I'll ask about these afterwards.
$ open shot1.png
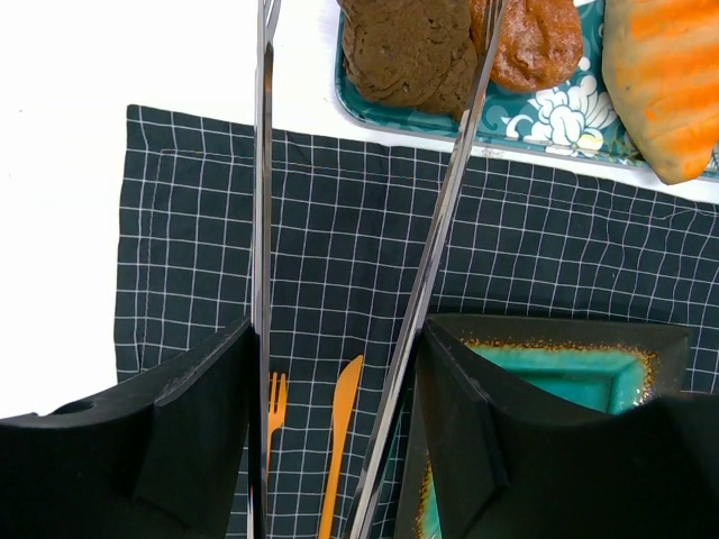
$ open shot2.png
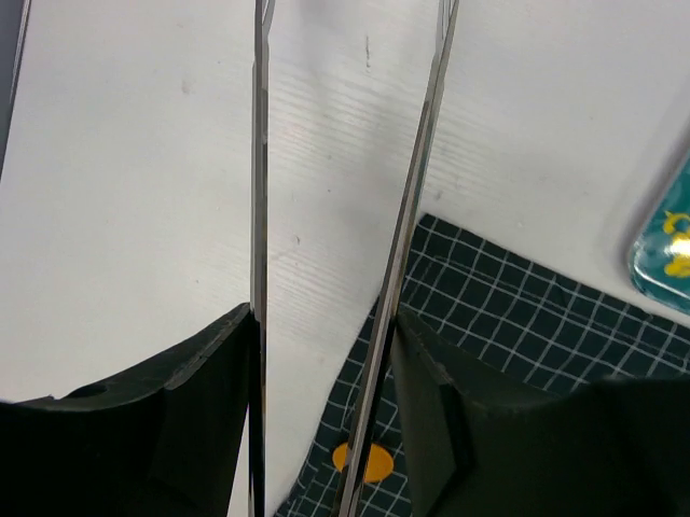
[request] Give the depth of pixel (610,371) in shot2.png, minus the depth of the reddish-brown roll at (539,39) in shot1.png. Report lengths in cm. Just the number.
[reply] 3.8
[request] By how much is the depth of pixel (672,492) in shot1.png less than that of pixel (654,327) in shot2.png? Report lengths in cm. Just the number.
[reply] 21.8
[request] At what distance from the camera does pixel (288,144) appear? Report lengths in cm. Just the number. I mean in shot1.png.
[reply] 26.3
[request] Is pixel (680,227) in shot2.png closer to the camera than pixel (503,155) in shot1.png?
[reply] Yep
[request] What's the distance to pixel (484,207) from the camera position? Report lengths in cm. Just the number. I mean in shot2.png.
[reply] 24.7
